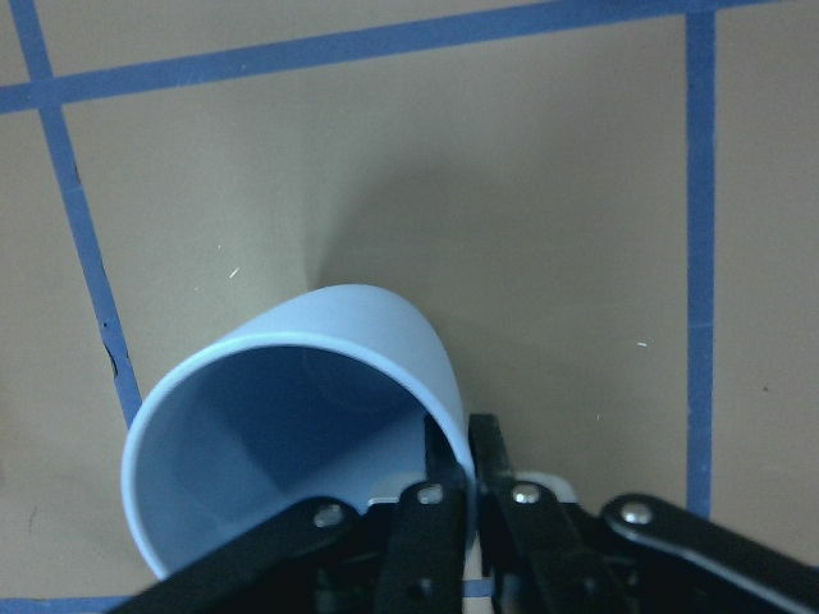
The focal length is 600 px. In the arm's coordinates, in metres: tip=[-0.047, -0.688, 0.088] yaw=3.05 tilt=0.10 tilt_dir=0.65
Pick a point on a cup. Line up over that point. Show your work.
Cup: pixel (320, 371)
Spot straight below the gripper: (463, 449)
Offset right in the image ≈ -0.058 m
Offset up in the image ≈ -0.009 m, after correcting for the viewing angle (in raw pixels, the point is above the landing spot)
Image right, in the arm's axes = (cos(yaw), sin(yaw)) = (cos(3.05), sin(3.05)) = (-0.996, 0.091)
Image up, in the arm's axes = (-sin(yaw), cos(yaw)) = (-0.091, -0.996)
Move = offset right × image right + offset up × image up = -0.058 × (-0.996, 0.091) + (-0.009) × (-0.091, -0.996) = (0.059, 0.004) m
Goal = tip + move = (-0.047, -0.688) + (0.059, 0.004) = (0.012, -0.684) m
Distance to move = √(0.059² + 0.004²) = 0.059 m
Lined up to begin with (within 0.02 m)? 0.059 ≥ 0.02, so no
